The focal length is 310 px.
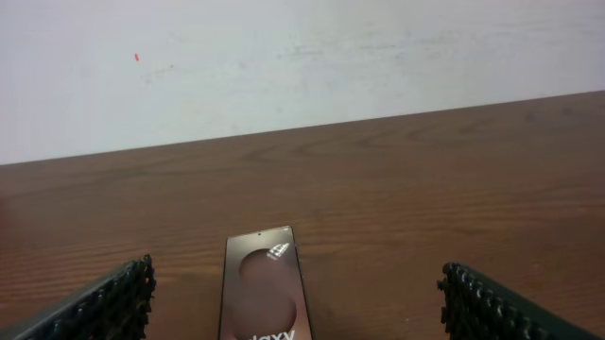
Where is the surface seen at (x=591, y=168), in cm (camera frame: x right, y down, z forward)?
(40.4, -0.3, 43.0)

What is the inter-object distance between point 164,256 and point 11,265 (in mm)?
173

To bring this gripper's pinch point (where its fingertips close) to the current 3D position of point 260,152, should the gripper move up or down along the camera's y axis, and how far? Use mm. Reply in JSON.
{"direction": "up", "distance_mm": 66}

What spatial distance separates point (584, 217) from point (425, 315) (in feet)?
0.80

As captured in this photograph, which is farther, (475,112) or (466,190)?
(475,112)

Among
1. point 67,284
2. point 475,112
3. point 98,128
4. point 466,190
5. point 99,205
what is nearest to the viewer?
point 67,284

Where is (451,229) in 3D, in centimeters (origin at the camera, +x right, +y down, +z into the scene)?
(16.5, 6.6, 34.6)

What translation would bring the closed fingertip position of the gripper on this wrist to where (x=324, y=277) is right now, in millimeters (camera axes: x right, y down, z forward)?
(20, 71, 206)

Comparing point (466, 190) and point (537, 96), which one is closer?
point (466, 190)

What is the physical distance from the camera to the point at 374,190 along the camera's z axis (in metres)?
0.42

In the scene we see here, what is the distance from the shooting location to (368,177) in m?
0.45

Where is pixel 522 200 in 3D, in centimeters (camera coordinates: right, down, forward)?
(27.1, 3.8, 38.0)

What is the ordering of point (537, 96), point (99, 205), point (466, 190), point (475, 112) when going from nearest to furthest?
1. point (466, 190)
2. point (99, 205)
3. point (475, 112)
4. point (537, 96)

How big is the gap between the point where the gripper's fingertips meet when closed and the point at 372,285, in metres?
0.22

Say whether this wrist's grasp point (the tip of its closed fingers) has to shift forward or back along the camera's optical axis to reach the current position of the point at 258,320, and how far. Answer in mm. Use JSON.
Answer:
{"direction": "forward", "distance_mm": 169}

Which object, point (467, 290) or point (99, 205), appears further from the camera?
point (99, 205)

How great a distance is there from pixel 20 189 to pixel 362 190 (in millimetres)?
538

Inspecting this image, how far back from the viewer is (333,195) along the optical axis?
1.370 feet

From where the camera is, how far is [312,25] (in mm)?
536

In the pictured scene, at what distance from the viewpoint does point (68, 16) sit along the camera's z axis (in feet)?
1.58

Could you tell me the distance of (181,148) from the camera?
57.8 centimetres

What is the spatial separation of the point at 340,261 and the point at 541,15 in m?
0.64

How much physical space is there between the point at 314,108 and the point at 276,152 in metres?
0.14

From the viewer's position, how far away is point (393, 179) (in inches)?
17.29

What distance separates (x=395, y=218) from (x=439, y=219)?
0.164ft

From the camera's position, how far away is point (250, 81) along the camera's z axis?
56.5cm

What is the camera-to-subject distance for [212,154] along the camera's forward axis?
54.6cm
